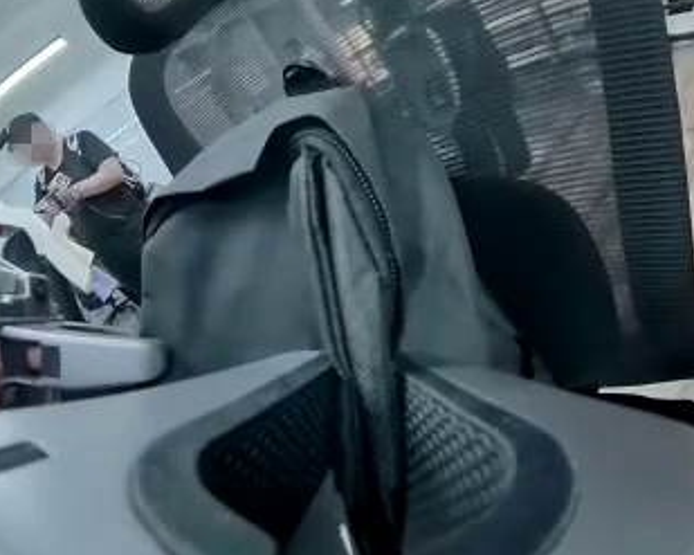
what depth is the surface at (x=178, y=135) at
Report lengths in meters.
Roughly 0.35 meters from the viewpoint.
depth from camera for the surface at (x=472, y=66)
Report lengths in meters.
Depth: 0.18 meters.
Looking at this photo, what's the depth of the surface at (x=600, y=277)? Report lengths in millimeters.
Looks like 209 millimeters.
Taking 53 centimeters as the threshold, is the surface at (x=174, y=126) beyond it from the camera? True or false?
False
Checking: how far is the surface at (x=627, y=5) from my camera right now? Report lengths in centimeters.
About 11 centimeters from the camera.
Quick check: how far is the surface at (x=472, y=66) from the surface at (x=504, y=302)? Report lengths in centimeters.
I'd say 18 centimeters.
